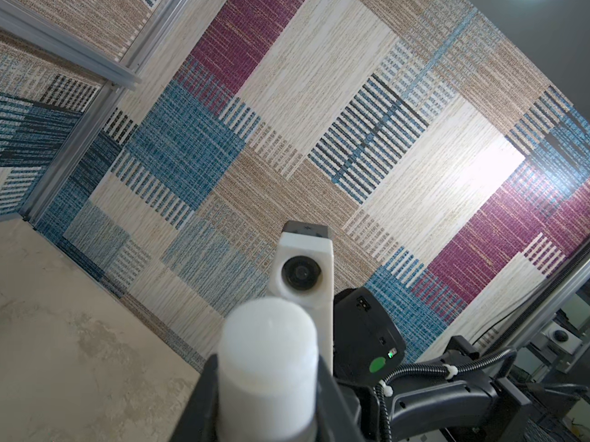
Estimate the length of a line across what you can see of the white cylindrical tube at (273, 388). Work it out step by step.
True size ≈ 2.1 cm
Opposite edges: (219, 387), (316, 389)
Apparent size = √((316 − 219)² + (389 − 387)²) = 97 px
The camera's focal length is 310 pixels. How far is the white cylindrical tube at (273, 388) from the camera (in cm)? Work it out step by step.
Distance = focal length × true size ÷ apparent size = 310 × 2.1 ÷ 97 = 6.7 cm
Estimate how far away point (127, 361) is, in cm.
58.1
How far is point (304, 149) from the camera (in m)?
0.679
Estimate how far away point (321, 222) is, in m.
0.697
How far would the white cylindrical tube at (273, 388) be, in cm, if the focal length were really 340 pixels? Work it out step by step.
Distance = focal length × true size ÷ apparent size = 340 × 2.1 ÷ 97 = 7.4 cm
